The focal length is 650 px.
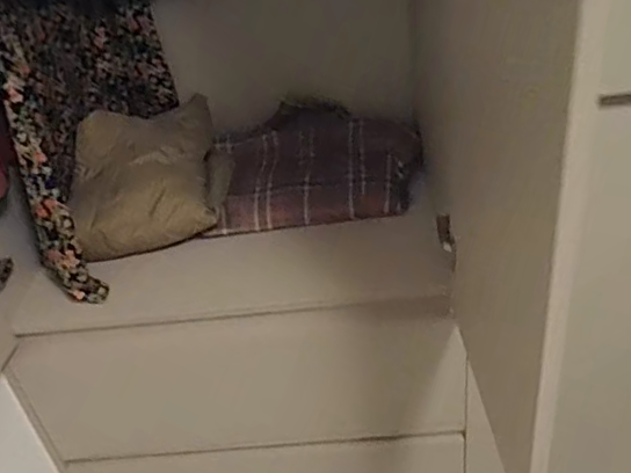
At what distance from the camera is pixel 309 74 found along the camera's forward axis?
58.12 inches

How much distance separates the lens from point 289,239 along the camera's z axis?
128.0cm

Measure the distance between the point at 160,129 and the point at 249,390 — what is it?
60.3 cm

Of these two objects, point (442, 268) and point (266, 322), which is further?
point (266, 322)

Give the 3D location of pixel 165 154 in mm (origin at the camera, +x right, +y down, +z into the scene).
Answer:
(-302, -164, 1299)

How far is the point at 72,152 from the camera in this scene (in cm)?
129.2

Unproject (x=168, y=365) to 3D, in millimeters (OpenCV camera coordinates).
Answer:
(-301, 265, 1325)

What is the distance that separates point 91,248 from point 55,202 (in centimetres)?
17.5

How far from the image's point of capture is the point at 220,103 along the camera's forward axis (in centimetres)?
150.3

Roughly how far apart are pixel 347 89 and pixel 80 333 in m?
0.776

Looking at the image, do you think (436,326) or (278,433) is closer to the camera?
(436,326)

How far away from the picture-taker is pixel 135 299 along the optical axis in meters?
1.252

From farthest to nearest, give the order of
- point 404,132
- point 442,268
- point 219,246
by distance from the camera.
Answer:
point 404,132 > point 219,246 > point 442,268

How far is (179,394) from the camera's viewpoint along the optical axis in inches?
53.40

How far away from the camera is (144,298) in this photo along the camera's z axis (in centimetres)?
125.8

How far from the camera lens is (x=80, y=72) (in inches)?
49.65

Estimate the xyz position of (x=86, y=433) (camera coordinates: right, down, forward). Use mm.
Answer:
(-471, 404, 1326)

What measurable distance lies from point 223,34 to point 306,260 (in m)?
0.561

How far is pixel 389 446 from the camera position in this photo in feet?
4.382

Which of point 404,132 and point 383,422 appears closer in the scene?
point 383,422

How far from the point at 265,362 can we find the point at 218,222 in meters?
0.307

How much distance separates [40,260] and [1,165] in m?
0.209

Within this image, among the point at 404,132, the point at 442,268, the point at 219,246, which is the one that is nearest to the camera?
the point at 442,268
